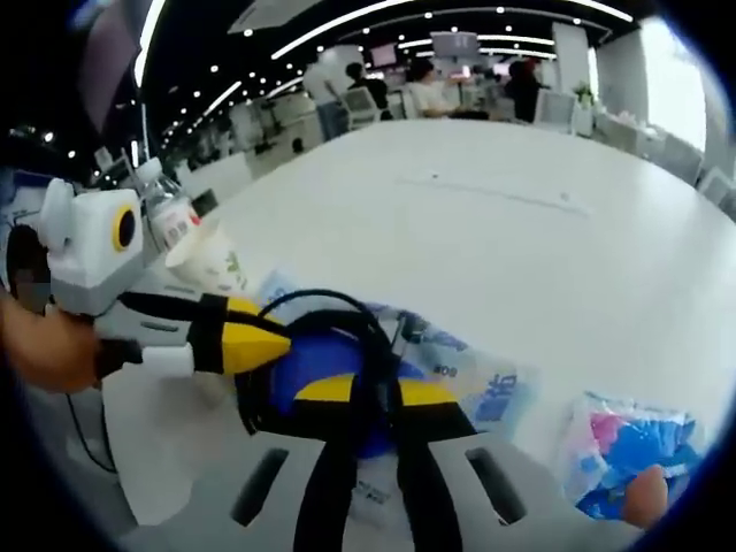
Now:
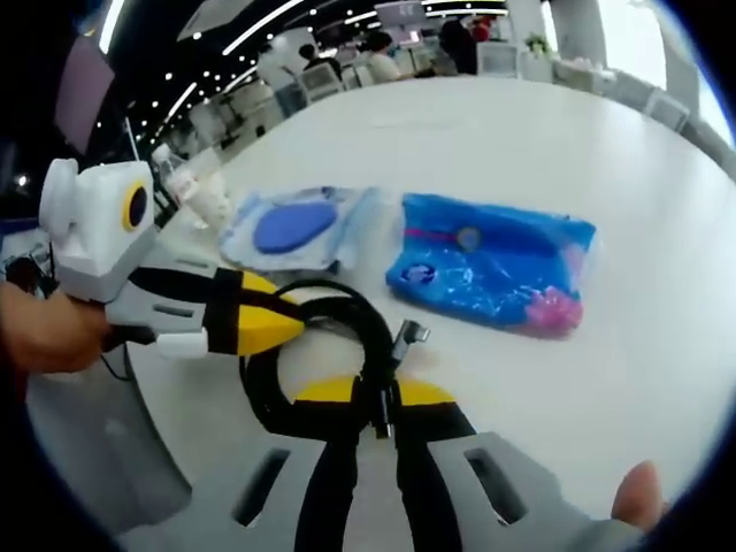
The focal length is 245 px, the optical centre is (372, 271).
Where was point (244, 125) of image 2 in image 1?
[282, 135]
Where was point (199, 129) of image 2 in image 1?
[237, 129]
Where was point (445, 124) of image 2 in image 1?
[556, 210]
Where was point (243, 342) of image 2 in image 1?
moved
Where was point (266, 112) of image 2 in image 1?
[305, 125]
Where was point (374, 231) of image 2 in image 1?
hidden
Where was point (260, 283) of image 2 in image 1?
moved
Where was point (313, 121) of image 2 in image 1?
[364, 152]
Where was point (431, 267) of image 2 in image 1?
out of view
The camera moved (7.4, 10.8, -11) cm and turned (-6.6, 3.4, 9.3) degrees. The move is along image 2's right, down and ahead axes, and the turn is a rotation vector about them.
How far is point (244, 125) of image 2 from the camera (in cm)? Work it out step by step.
In image 1: (282, 135)
Lens distortion: too large to triangulate
Depth by eye ~ 401.2 cm
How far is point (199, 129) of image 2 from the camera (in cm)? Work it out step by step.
In image 1: (237, 129)
Lens distortion: too large to triangulate
Depth by eye ~ 359.7 cm
